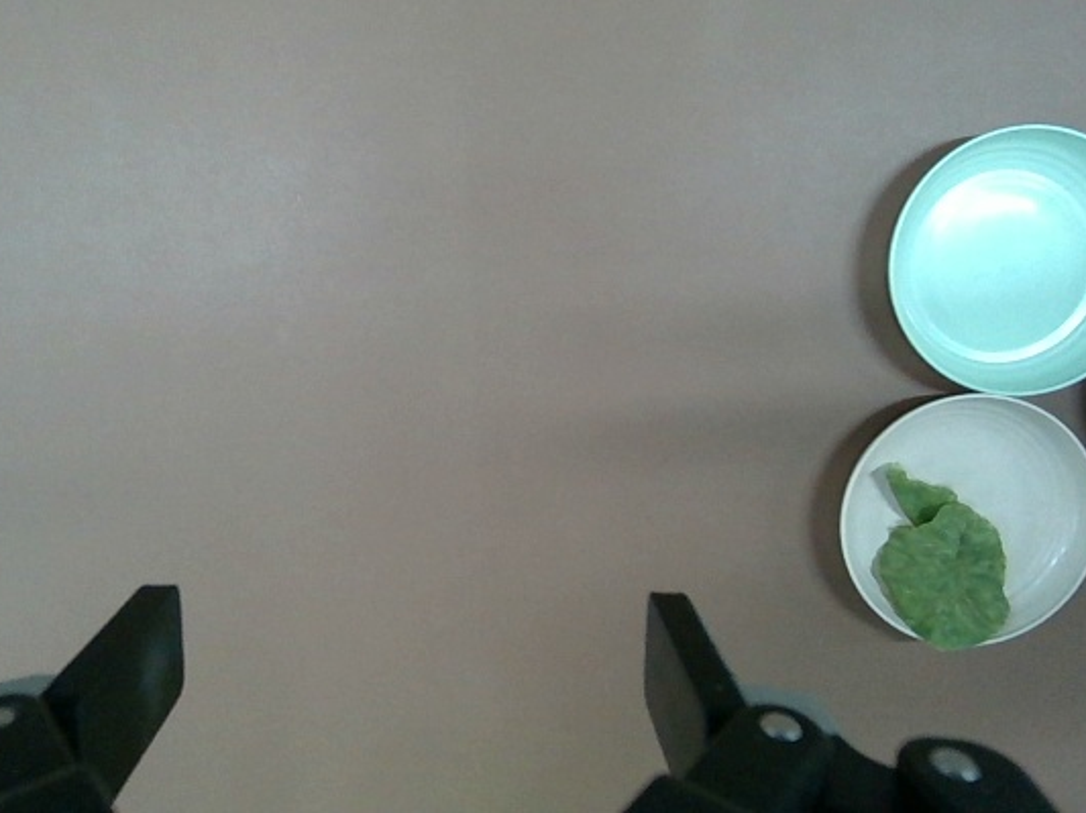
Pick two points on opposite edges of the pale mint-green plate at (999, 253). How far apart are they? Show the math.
Actual size ≈ 19.2 cm
Edges: (999, 131), (999, 392)
Size in the image = 392 - 131 = 261 px
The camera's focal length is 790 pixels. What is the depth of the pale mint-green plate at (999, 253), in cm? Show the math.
Depth = focal length × actual size / size in the image = 790 × 19.2 / 261 = 58.1 cm
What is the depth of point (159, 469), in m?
0.62
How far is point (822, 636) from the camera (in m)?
0.63
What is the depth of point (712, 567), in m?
0.62
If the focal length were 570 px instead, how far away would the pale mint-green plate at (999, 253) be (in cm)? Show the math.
Depth = focal length × actual size / size in the image = 570 × 19.2 / 261 = 41.9 cm
